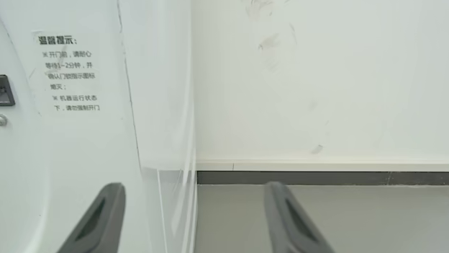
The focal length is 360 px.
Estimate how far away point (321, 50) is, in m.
0.76
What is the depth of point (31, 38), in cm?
20.4
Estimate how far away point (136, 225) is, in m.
0.28
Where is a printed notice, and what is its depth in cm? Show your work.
Position in the image: (67, 66)
Endpoints: (63, 33), (73, 115)
Apparent size = sqrt((73 - 63)^2 + (115 - 33)^2) = 83 px
Physical size ≈ 4.9 cm
Distance = focal length * physical size / apparent size = 360 * 4.9 / 83 = 21.3 cm
